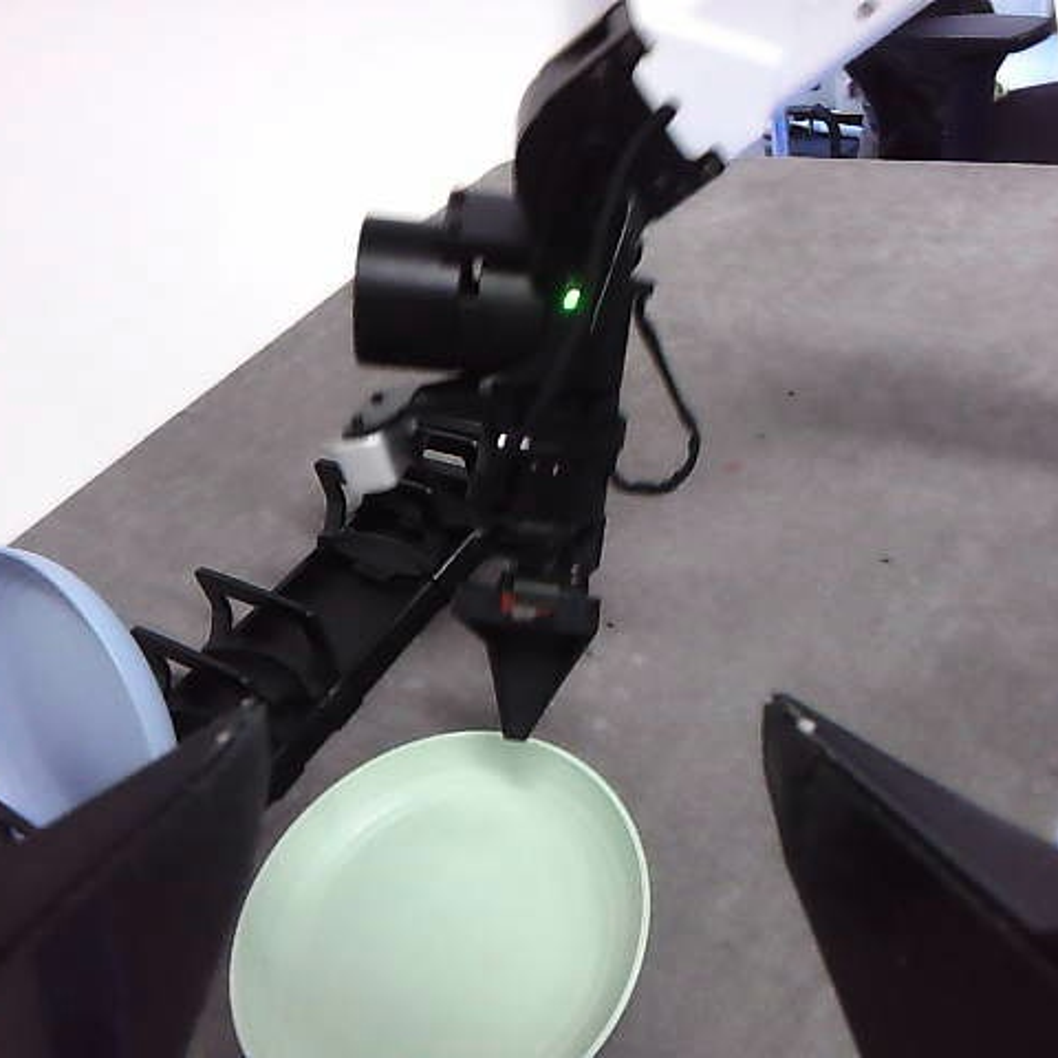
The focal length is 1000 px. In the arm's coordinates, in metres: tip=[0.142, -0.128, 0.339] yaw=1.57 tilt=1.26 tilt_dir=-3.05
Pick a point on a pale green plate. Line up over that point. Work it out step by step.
Pale green plate: at (446, 913)
Where the gripper would land: below the picture
Error right in the picture ≈ -0.126 m
Error up in the picture ≈ 0.176 m
Picture right, in the arm's axes = (cos(yaw), sin(yaw)) = (cos(1.57), sin(1.57)) = (0.001, 1.000)
Picture up, in the arm's axes = (-sin(yaw), cos(yaw)) = (-1.000, 0.001)
Move = error right * picture right + error up * picture up = -0.126 * (0.001, 1.000) + 0.176 * (-1.000, 0.001) = (-0.176, -0.126) m
New position = tip + move = (0.142, -0.128) + (-0.176, -0.126) = (-0.034, -0.254) m
Length of the move = sqrt((-0.176)^2 + (-0.126)^2) = 0.216 m
Lined up to begin with (within 0.02 m)? 0.216 >= 0.02, so no
